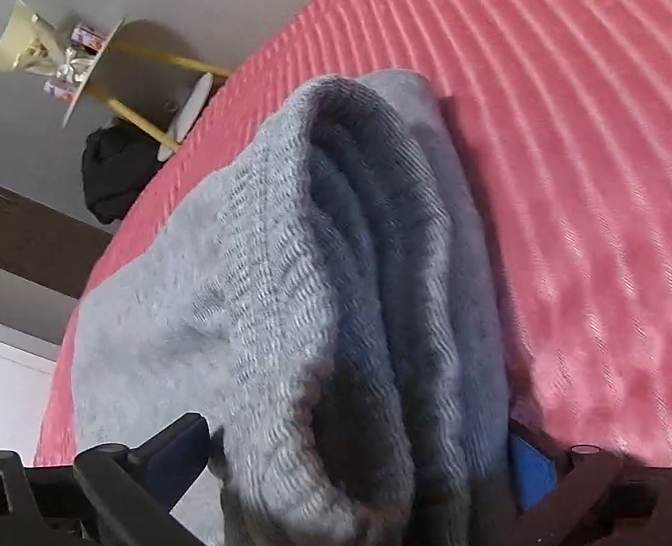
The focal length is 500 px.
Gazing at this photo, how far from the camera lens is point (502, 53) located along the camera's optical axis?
217mm

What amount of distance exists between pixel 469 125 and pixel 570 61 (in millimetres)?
56

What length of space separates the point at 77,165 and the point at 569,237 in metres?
2.63

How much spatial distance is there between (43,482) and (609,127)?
7.65 inches

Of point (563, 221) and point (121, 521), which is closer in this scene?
point (121, 521)

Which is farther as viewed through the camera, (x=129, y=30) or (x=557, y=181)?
(x=129, y=30)

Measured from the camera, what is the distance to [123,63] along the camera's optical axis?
70.53 inches

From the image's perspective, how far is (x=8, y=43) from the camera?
1460mm

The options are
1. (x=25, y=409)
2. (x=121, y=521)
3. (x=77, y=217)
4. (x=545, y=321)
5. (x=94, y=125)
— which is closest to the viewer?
(x=121, y=521)

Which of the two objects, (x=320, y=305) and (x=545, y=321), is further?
(x=545, y=321)

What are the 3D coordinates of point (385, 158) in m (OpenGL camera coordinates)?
(0.014, 0.034, -0.146)

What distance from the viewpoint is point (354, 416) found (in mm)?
112

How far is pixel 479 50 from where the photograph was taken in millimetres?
231

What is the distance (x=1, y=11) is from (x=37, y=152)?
834 mm

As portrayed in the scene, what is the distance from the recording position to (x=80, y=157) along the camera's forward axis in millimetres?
2272

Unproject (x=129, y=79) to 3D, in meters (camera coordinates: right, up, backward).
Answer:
(-0.841, 0.803, -1.860)

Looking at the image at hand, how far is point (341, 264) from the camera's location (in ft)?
0.41

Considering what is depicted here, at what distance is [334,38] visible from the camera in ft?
1.25

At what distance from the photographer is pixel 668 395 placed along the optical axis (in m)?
0.11

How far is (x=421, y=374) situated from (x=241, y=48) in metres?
1.95

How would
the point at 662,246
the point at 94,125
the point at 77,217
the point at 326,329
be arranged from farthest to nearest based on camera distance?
the point at 77,217, the point at 94,125, the point at 662,246, the point at 326,329

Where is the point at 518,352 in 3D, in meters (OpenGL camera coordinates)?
(0.060, -0.026, -0.158)

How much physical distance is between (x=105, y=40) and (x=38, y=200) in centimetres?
144.5
